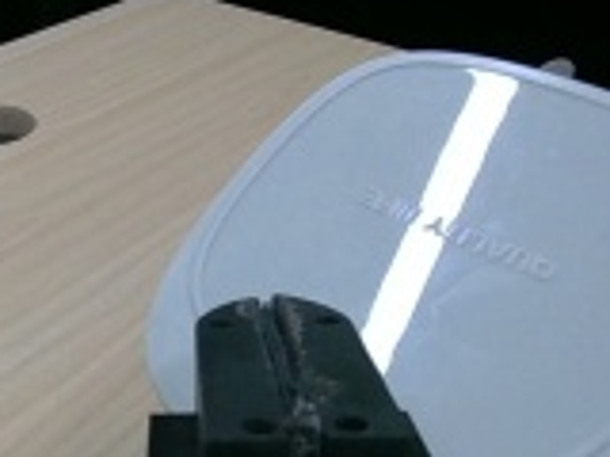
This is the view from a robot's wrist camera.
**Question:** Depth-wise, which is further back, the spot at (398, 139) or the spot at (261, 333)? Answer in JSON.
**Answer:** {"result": "spot at (398, 139)"}

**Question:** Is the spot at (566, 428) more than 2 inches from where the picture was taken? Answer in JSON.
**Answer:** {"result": true}

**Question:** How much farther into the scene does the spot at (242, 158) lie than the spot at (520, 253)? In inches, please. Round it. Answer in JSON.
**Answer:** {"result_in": 12}

